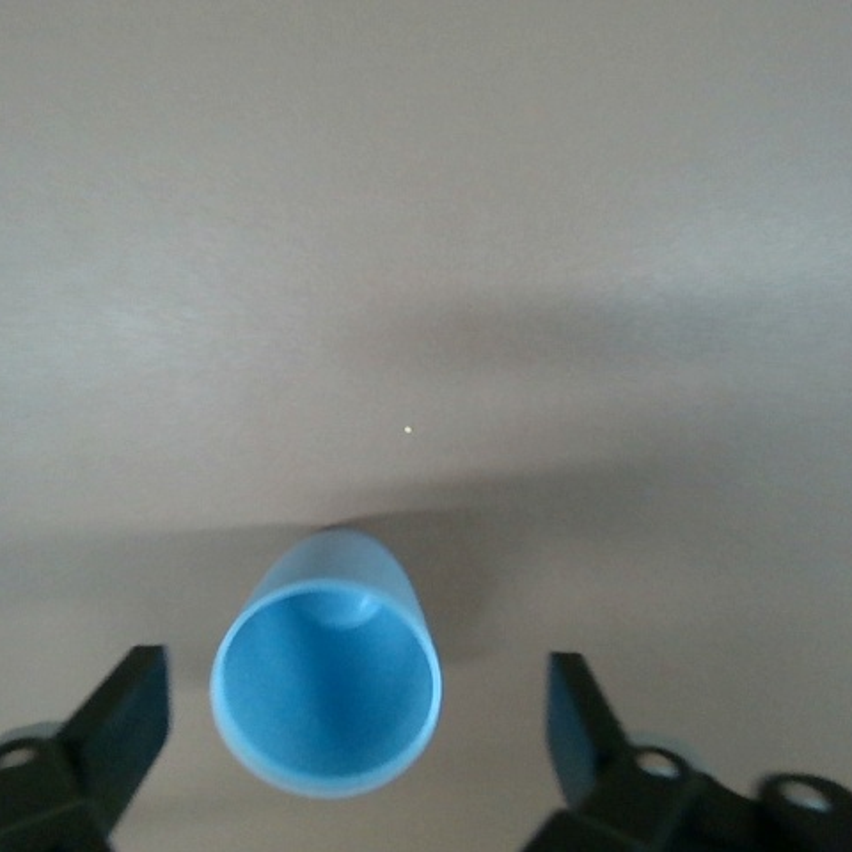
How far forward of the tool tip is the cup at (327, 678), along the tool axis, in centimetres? 13.8 cm
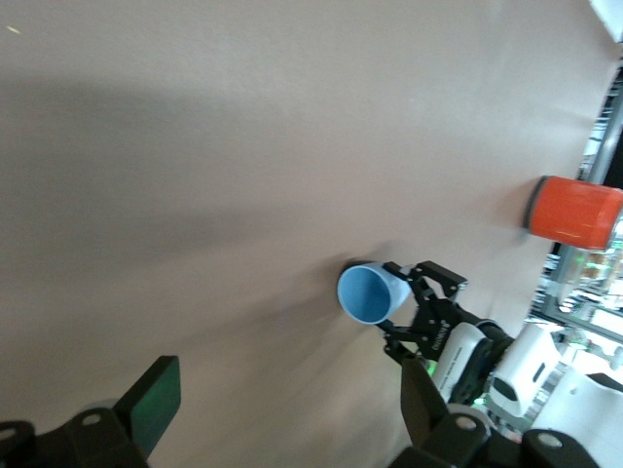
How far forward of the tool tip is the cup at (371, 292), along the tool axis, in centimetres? 36.1 cm
